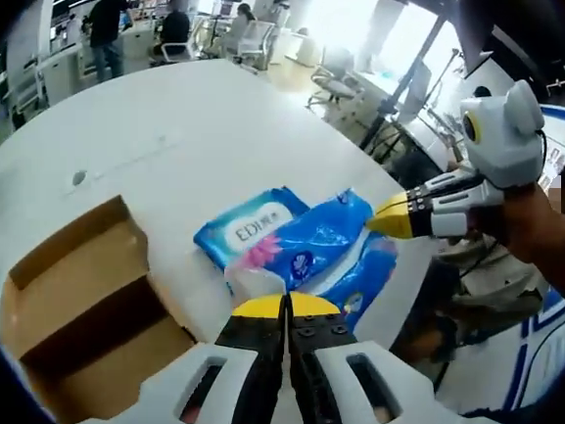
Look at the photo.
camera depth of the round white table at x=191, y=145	0.396 m
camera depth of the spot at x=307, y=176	0.434 m
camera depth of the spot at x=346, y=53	2.079 m
